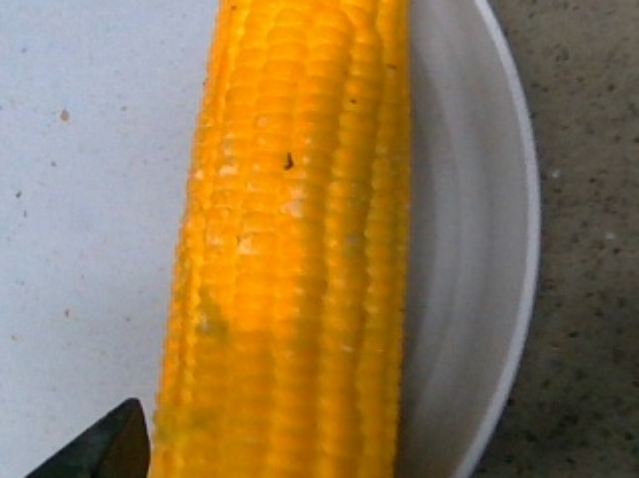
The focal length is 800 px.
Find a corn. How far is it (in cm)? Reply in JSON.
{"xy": [278, 412], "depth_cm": 14.5}
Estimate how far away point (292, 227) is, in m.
0.15
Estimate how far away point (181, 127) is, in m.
0.20
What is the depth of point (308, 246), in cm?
15.2
